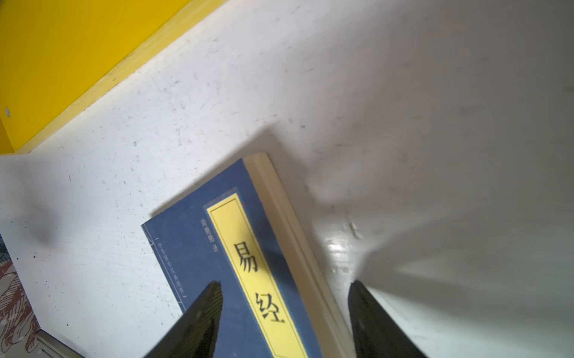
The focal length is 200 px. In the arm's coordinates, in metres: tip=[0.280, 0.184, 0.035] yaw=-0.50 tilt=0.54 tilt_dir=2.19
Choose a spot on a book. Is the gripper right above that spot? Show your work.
Book: pixel (228, 236)
Going straight down, the gripper lands at: (289, 281)
Error right in the image ≈ -0.039 m
Error up in the image ≈ 0.013 m
Image right, in the arm's axes = (cos(yaw), sin(yaw)) = (cos(-0.50), sin(-0.50)) = (0.878, -0.479)
Image up, in the arm's axes = (-sin(yaw), cos(yaw)) = (0.479, 0.878)
Move = error right × image right + error up × image up = -0.039 × (0.878, -0.479) + 0.013 × (0.479, 0.878) = (-0.028, 0.030) m
New position = tip + move = (0.280, 0.184) + (-0.028, 0.030) = (0.252, 0.214) m
Distance to move = √((-0.028)² + 0.030²) = 0.041 m
Lined up (within 0.02 m)? 0.041 ≥ 0.02, so no
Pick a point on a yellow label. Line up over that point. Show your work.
Yellow label: pixel (228, 217)
Going straight down, the gripper lands at: (289, 281)
Error right in the image ≈ -0.038 m
Error up in the image ≈ 0.024 m
Image right, in the arm's axes = (cos(yaw), sin(yaw)) = (cos(-0.50), sin(-0.50)) = (0.878, -0.479)
Image up, in the arm's axes = (-sin(yaw), cos(yaw)) = (0.479, 0.878)
Move = error right × image right + error up × image up = -0.038 × (0.878, -0.479) + 0.024 × (0.479, 0.878) = (-0.022, 0.039) m
New position = tip + move = (0.280, 0.184) + (-0.022, 0.039) = (0.258, 0.223) m
Distance to move = √((-0.022)² + 0.039²) = 0.045 m
Lined up to begin with (within 0.02 m)? 0.045 ≥ 0.02, so no
